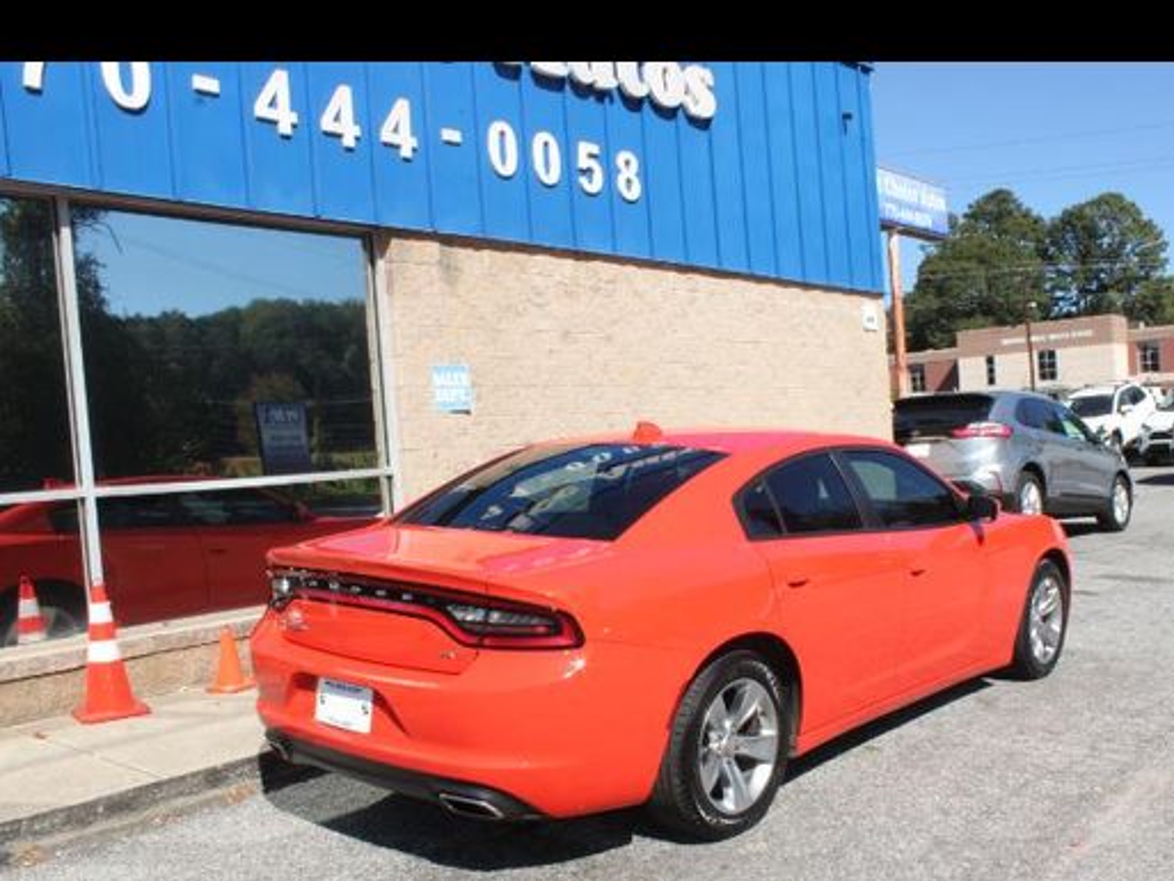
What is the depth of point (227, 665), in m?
6.78
